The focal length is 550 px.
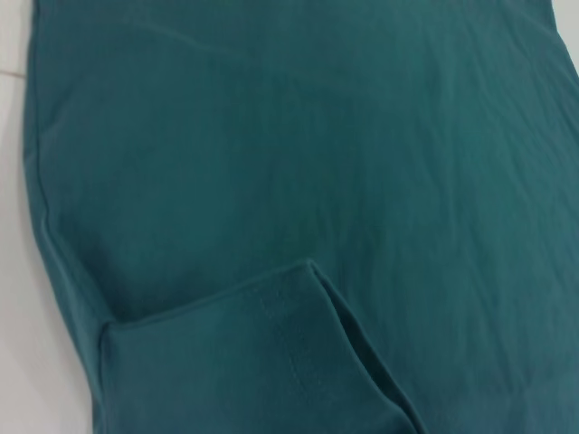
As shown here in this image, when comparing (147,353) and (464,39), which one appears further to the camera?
(464,39)

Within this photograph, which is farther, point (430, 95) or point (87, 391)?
point (430, 95)

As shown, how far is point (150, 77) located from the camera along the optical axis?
0.959ft

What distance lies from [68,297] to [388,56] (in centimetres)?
29.5

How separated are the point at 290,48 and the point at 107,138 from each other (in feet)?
0.496

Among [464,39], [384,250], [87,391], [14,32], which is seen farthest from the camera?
[464,39]

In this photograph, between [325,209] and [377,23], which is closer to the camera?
[325,209]

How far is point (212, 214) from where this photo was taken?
0.272 metres

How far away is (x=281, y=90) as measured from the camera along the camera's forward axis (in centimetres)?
33.9

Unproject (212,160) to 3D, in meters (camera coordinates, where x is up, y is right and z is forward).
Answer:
(0.031, -0.037, 0.288)

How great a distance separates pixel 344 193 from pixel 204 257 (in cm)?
10.4

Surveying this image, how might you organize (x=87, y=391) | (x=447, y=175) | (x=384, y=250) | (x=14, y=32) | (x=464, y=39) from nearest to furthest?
(x=87, y=391) < (x=14, y=32) < (x=384, y=250) < (x=447, y=175) < (x=464, y=39)

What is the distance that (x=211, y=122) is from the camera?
0.980ft

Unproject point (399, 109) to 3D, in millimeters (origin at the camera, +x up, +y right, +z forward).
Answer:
(78, 81, 389)

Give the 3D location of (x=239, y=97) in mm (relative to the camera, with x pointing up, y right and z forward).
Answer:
(71, -25, 318)

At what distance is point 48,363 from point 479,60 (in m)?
0.416

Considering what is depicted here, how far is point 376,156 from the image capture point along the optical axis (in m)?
0.354

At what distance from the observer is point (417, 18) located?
1.503 ft

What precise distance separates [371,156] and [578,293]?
0.595ft

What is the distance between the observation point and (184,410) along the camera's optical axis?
218 millimetres

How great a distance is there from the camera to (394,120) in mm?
381

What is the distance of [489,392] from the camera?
1.005 feet

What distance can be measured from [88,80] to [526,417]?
0.295 m
